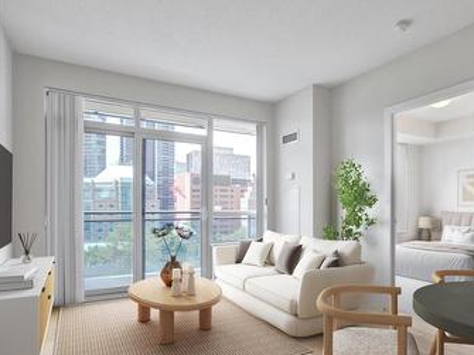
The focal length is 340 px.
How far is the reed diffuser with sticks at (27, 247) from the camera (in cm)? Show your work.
Edges: (27, 232), (27, 262)
True span ≈ 32.9 cm
Apparent span = 262 - 232 = 30 px
Depth = focal length × true span / apparent span = 340 × 32.9 / 30 = 372.9 cm
